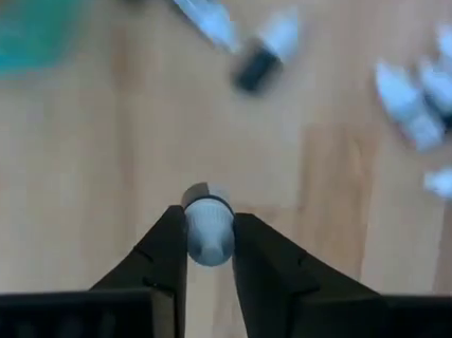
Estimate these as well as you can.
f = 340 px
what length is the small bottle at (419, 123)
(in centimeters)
My estimate is 5.2 centimeters.

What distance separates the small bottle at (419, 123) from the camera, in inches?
The small bottle at (419, 123) sits about 6.9 inches away.

